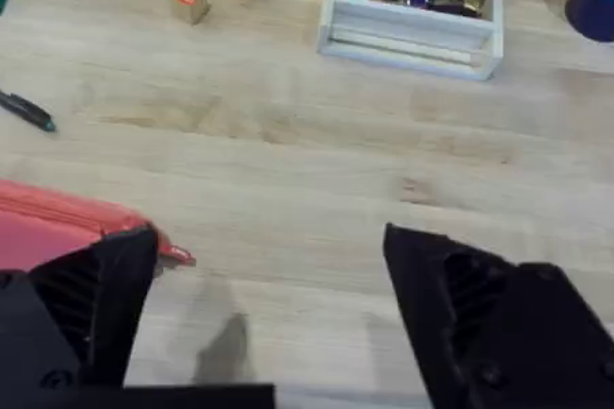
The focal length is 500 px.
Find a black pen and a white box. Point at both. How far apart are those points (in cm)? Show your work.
Black pen: at (14, 104), depth ≈ 47.5 cm
White box: at (380, 32), depth ≈ 52.7 cm
Gap in the image plane ≈ 37.1 cm
Depth gap = 52.7 - 47.5 = 5.2 cm
Distance = √(gap in the image plane² + depth gap²) = √(37.1² + 5.2²) = 37.5 cm
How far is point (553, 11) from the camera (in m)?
0.57
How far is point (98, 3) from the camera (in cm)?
53.6
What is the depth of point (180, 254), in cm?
41.1
